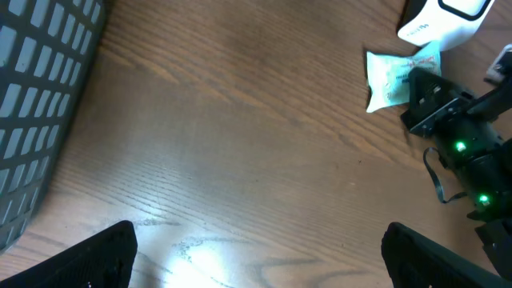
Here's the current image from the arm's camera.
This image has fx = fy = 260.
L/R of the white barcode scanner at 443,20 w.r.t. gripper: right
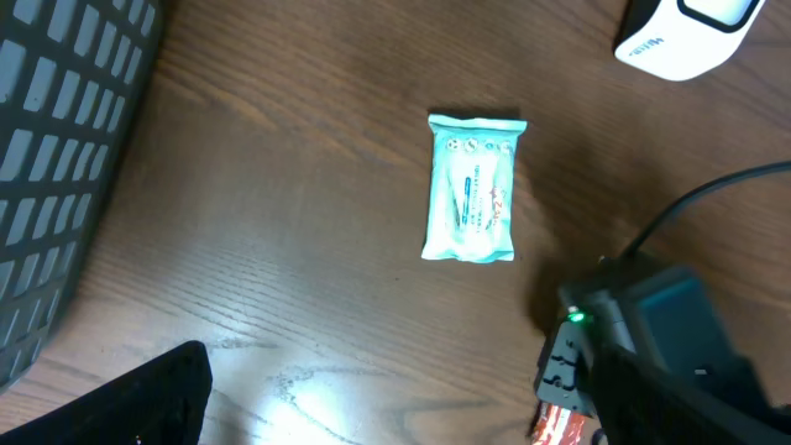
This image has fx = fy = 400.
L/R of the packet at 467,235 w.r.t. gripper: right
